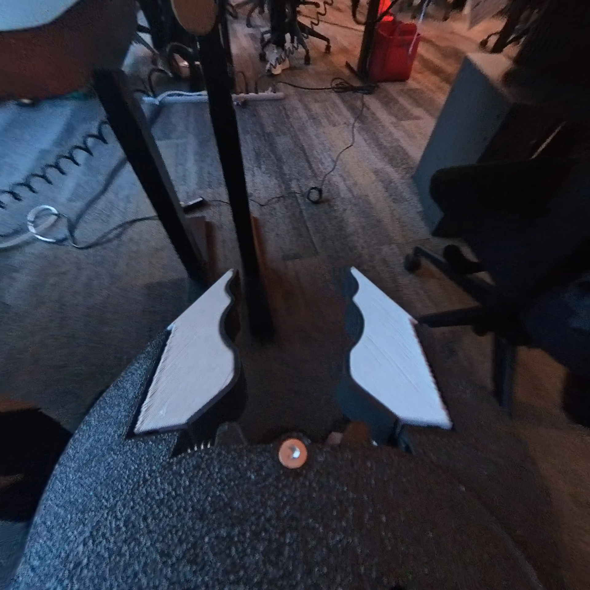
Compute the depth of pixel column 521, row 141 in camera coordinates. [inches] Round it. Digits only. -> 29
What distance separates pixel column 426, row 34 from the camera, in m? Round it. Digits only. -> 2.74
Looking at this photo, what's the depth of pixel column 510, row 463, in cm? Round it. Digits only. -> 5
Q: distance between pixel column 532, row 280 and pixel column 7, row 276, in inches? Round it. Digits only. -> 55
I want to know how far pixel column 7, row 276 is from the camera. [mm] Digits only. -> 857
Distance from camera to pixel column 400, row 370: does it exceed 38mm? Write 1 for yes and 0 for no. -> 1
